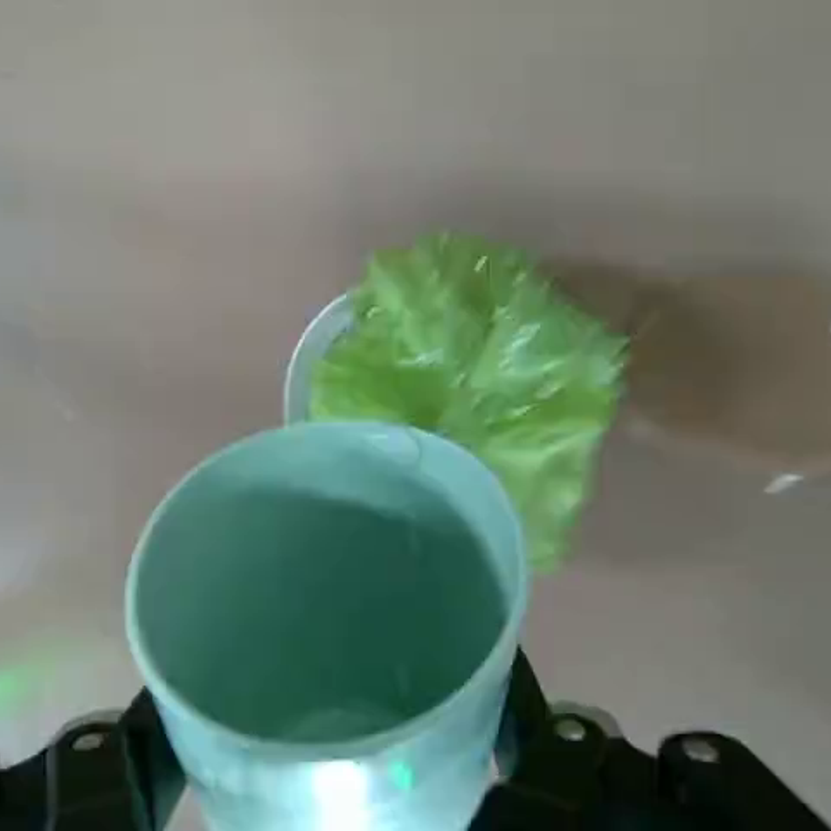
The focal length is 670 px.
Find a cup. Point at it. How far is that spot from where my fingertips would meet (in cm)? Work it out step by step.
Where the fingertips would meet: pixel (353, 653), depth: about 15.6 cm
Cup: pixel (326, 605), depth: about 15.4 cm
Ahead = object depth - fingertip depth = 15.4 - 15.6 = -0.2 cm
Right of the fingertips: about -0.6 cm
Down from the fingertips: about -1.2 cm
Distance = sqrt(ahead^2 + right^2 + down^2) = sqrt((-0.2)^2 + (-0.6)^2 + (-1.2)^2) = 1.4 cm
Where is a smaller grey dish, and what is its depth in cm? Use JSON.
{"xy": [310, 360], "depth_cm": 28.4}
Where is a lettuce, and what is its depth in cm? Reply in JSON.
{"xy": [478, 371], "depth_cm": 23.2}
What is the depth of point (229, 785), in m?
0.100
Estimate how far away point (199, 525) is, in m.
0.127
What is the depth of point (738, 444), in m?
0.249
